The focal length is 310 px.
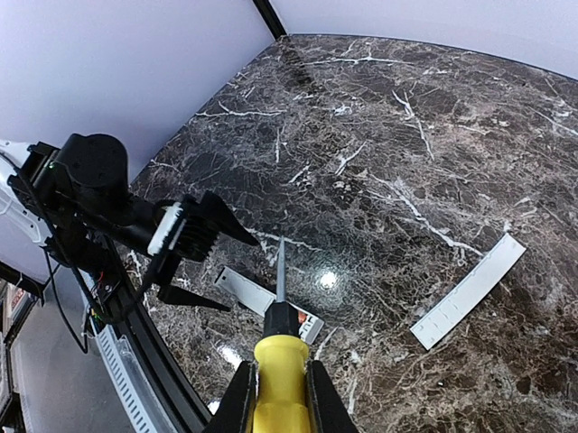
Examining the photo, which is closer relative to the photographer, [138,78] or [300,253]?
[300,253]

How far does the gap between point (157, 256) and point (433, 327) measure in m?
0.283

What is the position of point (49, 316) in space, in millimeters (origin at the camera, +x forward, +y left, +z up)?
(588, 568, -243)

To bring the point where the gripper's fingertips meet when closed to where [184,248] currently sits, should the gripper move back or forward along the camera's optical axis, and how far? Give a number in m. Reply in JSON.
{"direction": "forward", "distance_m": 0.142}

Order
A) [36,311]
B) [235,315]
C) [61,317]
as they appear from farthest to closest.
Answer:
1. [36,311]
2. [61,317]
3. [235,315]

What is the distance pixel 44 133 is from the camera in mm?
543

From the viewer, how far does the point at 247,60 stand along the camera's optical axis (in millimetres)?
817

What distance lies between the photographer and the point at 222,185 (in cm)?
52.5

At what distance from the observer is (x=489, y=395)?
207 millimetres

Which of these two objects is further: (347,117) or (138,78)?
(138,78)

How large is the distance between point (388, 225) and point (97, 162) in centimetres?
31.4

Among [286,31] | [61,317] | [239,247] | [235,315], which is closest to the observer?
[235,315]

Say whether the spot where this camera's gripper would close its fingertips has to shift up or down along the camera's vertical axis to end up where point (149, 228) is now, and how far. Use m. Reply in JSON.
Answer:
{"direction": "up", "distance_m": 0.040}

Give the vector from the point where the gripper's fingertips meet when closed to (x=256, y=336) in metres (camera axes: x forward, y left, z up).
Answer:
(0.256, 0.029, -0.089)

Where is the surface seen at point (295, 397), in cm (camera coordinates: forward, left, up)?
(7.0, -0.4, -4.6)

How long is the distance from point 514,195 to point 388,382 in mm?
252

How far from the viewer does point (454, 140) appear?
366mm

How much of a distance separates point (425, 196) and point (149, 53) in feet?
2.238

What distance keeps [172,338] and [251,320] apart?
0.428 ft

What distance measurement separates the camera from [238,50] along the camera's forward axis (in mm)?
785

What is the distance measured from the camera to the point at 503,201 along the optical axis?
293 millimetres

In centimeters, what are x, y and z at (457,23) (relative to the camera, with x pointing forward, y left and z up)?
(43.7, -33.3, 36.6)

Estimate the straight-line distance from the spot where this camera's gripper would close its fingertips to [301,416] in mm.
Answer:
32

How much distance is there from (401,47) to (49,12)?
2.462 feet

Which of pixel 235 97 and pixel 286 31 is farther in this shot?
pixel 286 31

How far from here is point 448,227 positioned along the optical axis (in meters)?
0.313

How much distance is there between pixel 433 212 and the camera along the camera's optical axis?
1.086 ft
